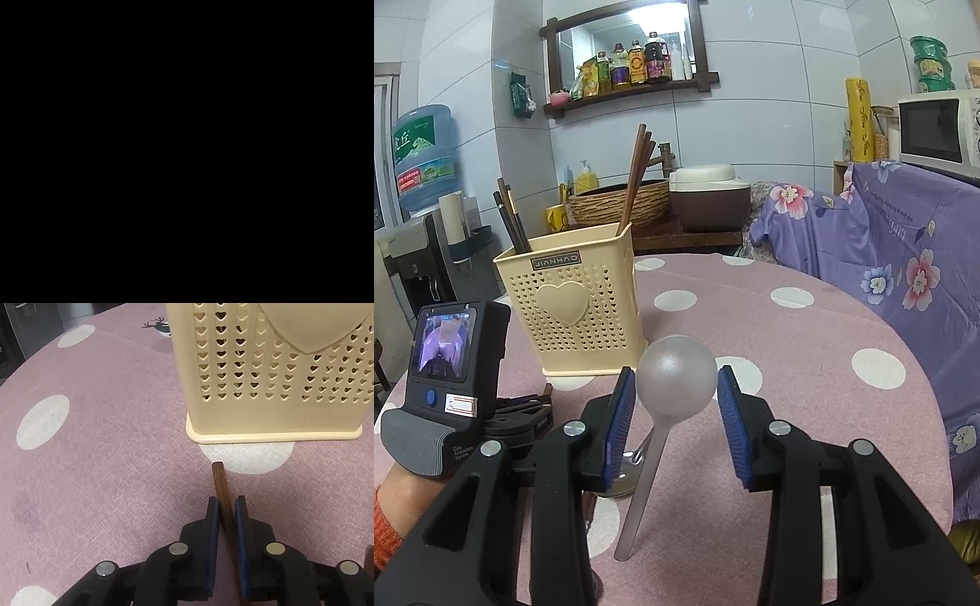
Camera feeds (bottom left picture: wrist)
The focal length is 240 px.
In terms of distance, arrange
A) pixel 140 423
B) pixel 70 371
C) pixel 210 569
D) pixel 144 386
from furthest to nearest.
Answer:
pixel 70 371, pixel 144 386, pixel 140 423, pixel 210 569

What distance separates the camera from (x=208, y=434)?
0.15 metres

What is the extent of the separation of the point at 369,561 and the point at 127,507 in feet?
0.47

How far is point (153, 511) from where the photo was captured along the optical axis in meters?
0.14

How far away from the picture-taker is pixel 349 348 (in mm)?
89

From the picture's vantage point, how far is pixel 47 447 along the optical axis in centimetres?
17.8

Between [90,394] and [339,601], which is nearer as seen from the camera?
[339,601]

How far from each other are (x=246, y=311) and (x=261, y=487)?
0.317 feet

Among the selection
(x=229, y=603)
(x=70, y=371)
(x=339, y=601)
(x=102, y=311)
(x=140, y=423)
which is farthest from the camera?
(x=102, y=311)

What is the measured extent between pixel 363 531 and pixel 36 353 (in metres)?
0.46

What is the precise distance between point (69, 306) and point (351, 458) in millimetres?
967

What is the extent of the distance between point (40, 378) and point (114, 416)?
0.536ft

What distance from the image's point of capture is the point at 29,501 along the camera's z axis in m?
0.15

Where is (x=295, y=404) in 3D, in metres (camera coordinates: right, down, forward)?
(0.062, -0.029, 0.124)

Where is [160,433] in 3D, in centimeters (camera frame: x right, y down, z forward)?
(-1.9, -1.5, 16.9)

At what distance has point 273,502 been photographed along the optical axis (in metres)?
0.13

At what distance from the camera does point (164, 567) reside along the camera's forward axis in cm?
7.0

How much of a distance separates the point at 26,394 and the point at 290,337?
289 mm

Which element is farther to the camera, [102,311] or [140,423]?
[102,311]

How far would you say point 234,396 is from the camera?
0.13 metres

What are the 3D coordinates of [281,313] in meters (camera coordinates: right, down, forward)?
(0.037, -0.058, 0.079)

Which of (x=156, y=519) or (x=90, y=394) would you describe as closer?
(x=156, y=519)

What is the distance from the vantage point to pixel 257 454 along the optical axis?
148 mm
